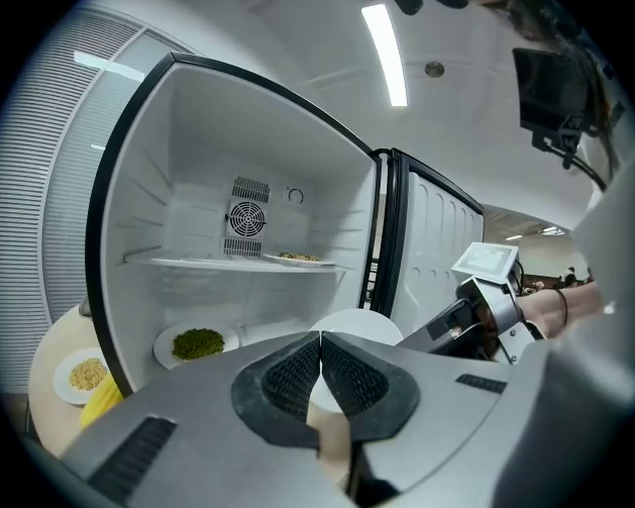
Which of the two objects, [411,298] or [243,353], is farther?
[411,298]

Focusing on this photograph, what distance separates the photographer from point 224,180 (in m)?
0.297

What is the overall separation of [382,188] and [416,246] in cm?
14.2

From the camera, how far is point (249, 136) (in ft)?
0.737

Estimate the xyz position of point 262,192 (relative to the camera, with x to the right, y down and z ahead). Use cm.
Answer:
(-13.7, -15.5, 35.6)

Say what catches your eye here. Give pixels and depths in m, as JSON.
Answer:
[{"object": "plate", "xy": [353, 320], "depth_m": 0.194}]

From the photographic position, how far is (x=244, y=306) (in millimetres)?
354

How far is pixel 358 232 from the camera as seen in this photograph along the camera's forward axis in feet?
0.996

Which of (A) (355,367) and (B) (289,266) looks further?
(B) (289,266)

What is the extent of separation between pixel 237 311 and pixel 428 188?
538 millimetres

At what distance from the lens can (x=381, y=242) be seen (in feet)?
0.908

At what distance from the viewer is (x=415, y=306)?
29.9 cm

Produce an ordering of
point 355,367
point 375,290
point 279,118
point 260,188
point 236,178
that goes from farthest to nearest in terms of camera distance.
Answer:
point 260,188 → point 236,178 → point 375,290 → point 279,118 → point 355,367

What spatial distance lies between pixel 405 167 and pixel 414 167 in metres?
0.028

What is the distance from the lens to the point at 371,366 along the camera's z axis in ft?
0.199

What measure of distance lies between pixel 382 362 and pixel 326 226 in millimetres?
342

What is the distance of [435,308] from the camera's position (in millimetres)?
318

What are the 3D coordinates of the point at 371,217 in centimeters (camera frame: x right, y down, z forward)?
(10.6, -7.2, 28.9)
